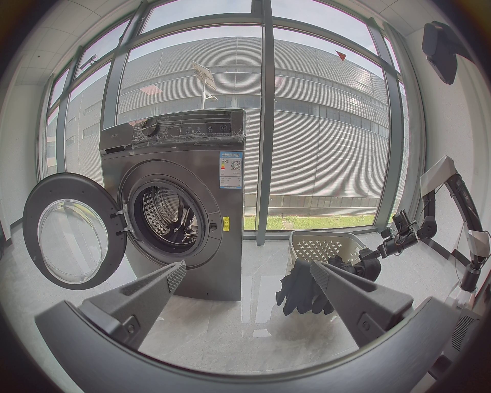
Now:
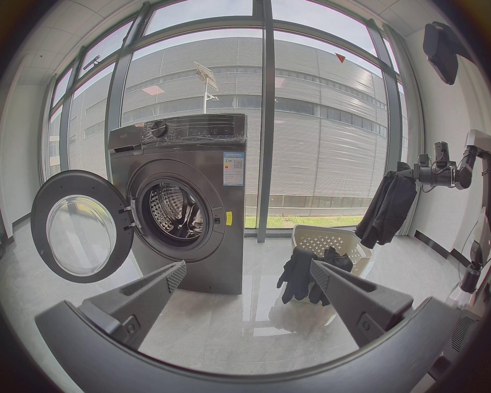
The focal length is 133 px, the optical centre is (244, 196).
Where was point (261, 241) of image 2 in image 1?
[261, 243]
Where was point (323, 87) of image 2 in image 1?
[323, 87]
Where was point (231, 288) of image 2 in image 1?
[229, 295]
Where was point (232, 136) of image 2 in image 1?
[229, 134]
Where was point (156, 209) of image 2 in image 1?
[151, 212]
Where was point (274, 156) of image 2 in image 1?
[274, 156]
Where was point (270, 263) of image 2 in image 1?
[270, 267]
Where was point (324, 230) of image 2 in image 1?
[322, 234]
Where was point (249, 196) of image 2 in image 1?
[248, 197]
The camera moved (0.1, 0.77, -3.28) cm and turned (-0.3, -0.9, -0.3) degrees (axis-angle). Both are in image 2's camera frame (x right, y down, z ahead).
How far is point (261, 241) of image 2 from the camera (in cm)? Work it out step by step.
In image 1: (261, 243)
Lens distortion: small
Corrected for the turn = (261, 243) rotated by (0.3, 0.9, 0.3) degrees = (263, 242)
Parallax in x = 263 − 261 = 2 px, too small to triangulate
Depth by eye ≈ 111.8 cm
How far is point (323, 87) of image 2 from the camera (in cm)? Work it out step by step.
In image 1: (323, 87)
Lens distortion: too large to triangulate
Depth by eye ≈ 82.7 cm
